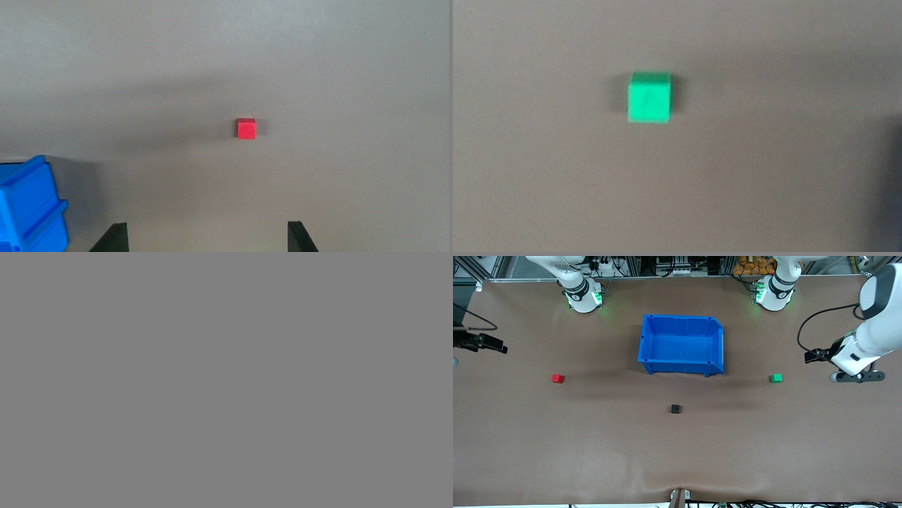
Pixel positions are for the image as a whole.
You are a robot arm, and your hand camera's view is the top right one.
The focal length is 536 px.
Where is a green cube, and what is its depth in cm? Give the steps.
Position in the image: (647, 98)
Edges: (627, 98), (671, 98)
Size in the image = 671 - 627 = 44 px
True size ≈ 3.7 cm
Distance from the camera = focal length * true size / size in the image = 536 * 3.7 / 44 = 45.1 cm
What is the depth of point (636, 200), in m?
0.516
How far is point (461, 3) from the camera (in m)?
0.454
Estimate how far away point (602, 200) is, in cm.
51.7
